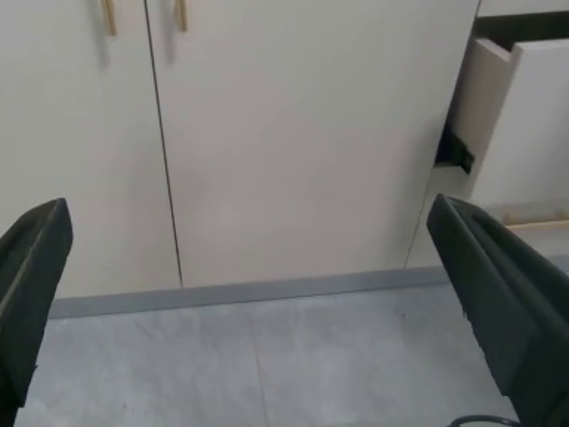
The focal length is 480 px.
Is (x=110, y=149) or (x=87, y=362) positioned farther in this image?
(x=87, y=362)

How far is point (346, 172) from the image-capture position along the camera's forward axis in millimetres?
764

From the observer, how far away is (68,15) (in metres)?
0.536

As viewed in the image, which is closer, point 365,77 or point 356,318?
point 365,77

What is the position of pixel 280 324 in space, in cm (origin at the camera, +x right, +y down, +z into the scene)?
(-1.1, 21.8, 93.9)

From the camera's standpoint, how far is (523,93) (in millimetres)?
651

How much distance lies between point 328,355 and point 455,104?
1.555ft

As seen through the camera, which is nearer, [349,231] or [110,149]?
[110,149]

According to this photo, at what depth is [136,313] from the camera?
0.936 meters

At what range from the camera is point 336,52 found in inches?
25.20

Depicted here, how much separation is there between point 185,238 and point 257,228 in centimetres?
12.2

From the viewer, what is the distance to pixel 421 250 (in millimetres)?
904

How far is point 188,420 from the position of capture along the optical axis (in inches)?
29.78

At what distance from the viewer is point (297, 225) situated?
81.2cm

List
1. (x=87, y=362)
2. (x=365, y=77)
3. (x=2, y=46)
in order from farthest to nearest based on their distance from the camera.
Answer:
(x=87, y=362) → (x=365, y=77) → (x=2, y=46)

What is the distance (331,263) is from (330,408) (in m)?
0.250

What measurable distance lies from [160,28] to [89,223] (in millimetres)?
322

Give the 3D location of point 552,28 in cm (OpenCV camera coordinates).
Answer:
(34.8, -24.2, 68.9)

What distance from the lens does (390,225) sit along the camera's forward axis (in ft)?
2.796

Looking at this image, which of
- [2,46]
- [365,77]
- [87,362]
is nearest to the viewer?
[2,46]

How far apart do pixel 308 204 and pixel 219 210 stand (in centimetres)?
14.4

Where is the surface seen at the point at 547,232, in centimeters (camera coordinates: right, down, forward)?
(48.2, 3.7, 95.4)

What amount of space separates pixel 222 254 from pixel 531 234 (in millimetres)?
566
